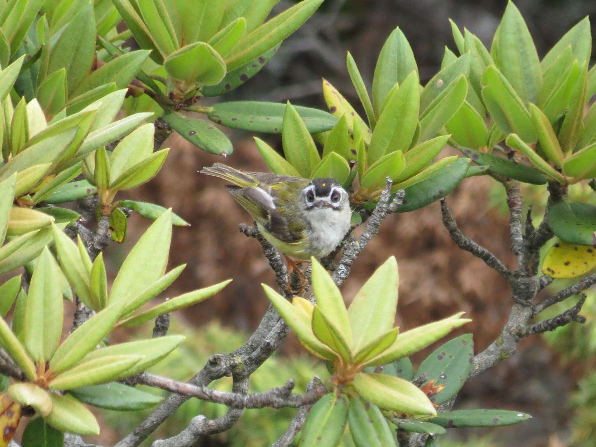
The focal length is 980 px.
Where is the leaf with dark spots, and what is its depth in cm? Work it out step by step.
Pixel: (478, 418)
Endpoints: (428, 420), (531, 416)
Size in the image = sqrt((531 - 428)**2 + (420 - 416)**2) = 103 px
Real size ~ 4.7 cm
Distance from the camera = focal length * real size / size in the image = 980 * 4.7 / 103 = 44.7 cm
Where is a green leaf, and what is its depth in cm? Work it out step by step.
Pixel: (267, 117)
Endpoints: (209, 113), (337, 120)
Size in the image = sqrt((337 - 209)**2 + (120 - 113)**2) = 128 px
Real size ~ 6.6 cm
Distance from the camera = focal length * real size / size in the image = 980 * 6.6 / 128 = 50.5 cm
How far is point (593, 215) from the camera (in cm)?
49.3
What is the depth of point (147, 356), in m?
0.38
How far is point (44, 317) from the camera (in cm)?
38.2
